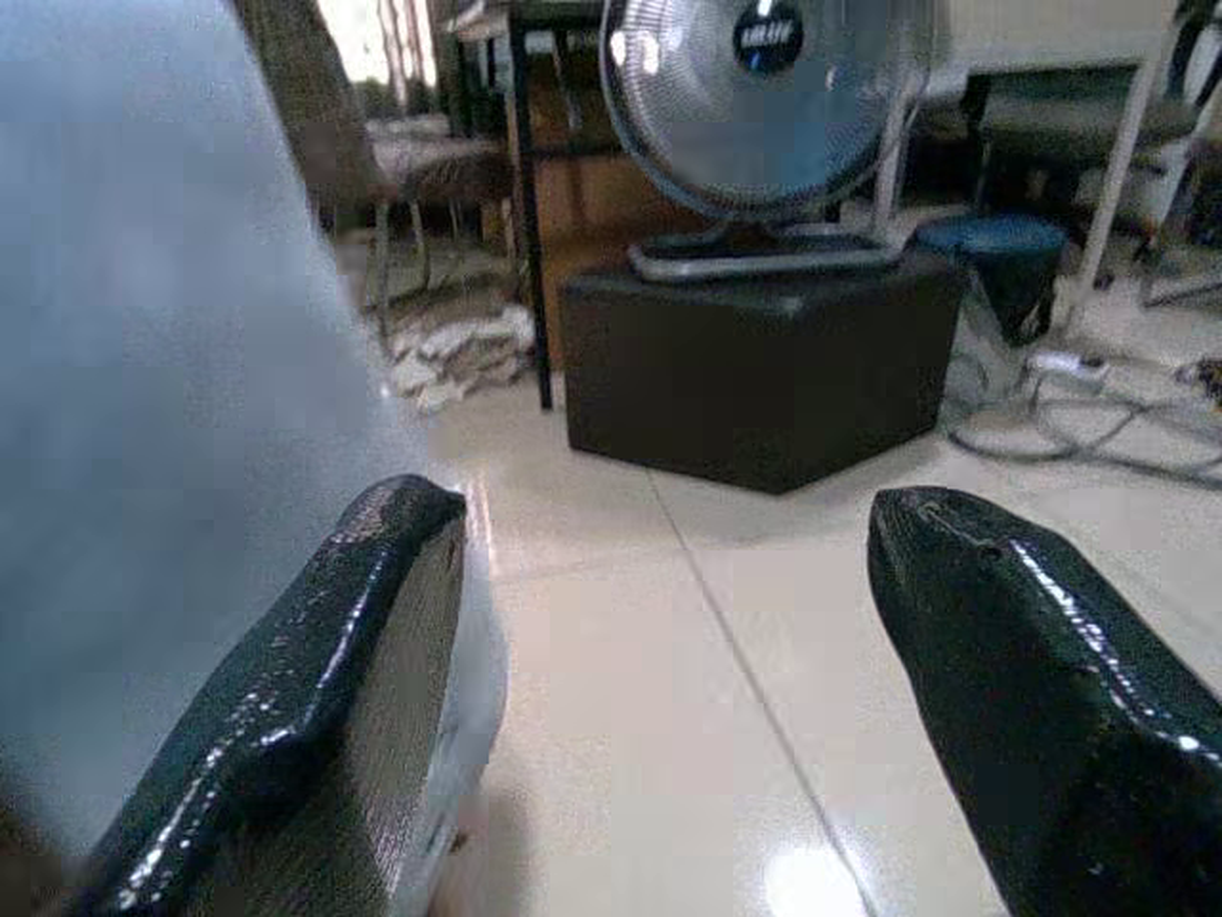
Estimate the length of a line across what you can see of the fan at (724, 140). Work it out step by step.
Physical span ≈ 36.0 cm
Edges: (621, 140), (900, 140)
Apparent span = 900 - 621 = 279 px
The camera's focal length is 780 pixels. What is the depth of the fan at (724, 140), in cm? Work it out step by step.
Distance = focal length · physical span / apparent span = 780 · 36.0 / 279 = 100.6 cm
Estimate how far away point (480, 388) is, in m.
1.431
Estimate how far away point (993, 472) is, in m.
1.110
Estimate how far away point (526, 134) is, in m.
1.161
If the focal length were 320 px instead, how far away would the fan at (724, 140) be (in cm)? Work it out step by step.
Distance = focal length · physical span / apparent span = 320 · 36.0 / 279 = 41.3 cm
